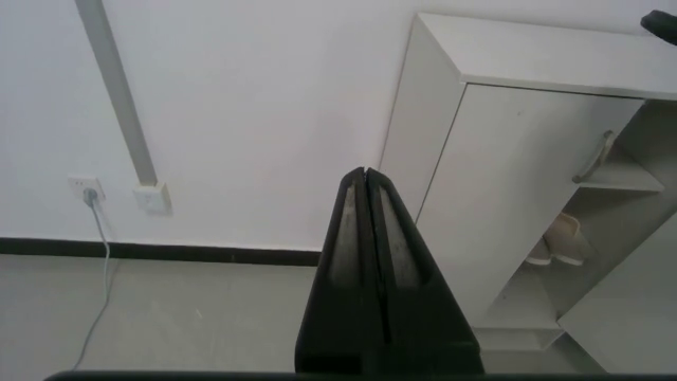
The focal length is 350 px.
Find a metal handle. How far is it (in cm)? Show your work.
Location: (605, 146)
Edge pixels: (580, 182), (614, 133)
Span in pixels = sqrt((614 - 580)^2 + (182 - 133)^2) = 60 px
Physical span: about 8.9 cm
Distance from the camera = focal length * physical span / span in pixels = 350 * 8.9 / 60 = 51.9 cm
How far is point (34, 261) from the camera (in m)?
1.081
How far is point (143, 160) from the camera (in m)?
0.847
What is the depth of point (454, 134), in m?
0.475
